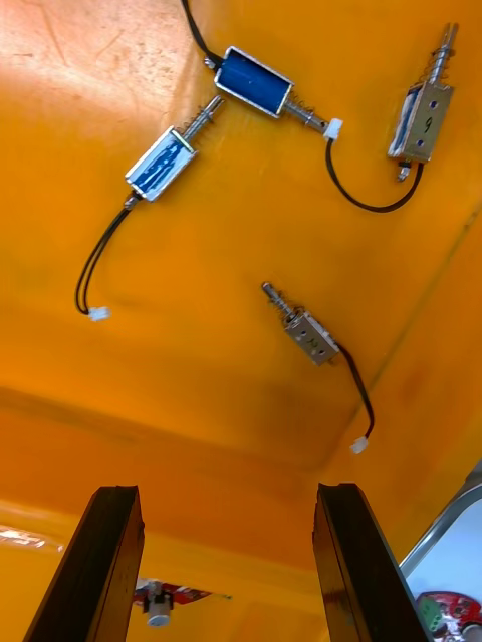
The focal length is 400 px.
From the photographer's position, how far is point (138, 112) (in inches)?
6.77

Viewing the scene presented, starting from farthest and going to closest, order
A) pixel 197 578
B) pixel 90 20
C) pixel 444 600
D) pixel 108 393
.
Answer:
pixel 444 600 > pixel 108 393 > pixel 197 578 > pixel 90 20

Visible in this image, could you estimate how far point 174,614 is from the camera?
1.016 ft

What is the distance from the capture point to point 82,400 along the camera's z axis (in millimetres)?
229

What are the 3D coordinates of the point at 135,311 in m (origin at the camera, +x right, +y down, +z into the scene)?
(-0.051, 0.000, 0.209)

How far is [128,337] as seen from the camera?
21.4cm

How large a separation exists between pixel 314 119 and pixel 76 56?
0.103 metres

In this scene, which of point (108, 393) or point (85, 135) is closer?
point (85, 135)

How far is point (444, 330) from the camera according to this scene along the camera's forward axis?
191mm

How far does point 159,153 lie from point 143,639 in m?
0.373

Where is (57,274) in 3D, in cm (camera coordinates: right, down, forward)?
(-8.8, -1.9, 19.9)

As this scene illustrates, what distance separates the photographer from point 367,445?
0.220 meters

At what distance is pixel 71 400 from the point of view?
228 mm

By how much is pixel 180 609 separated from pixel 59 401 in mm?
208

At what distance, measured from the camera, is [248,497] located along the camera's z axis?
22.3 centimetres

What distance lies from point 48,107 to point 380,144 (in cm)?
14.8

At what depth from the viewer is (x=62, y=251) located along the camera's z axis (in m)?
0.195

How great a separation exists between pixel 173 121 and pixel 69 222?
0.223ft

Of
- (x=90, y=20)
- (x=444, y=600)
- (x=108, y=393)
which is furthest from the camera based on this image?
(x=444, y=600)

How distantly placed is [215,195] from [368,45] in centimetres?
9.0

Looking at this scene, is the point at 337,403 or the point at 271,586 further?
the point at 337,403

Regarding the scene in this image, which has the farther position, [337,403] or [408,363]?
[337,403]

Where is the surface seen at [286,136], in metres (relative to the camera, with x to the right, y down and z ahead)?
(0.025, -0.079, 0.178)
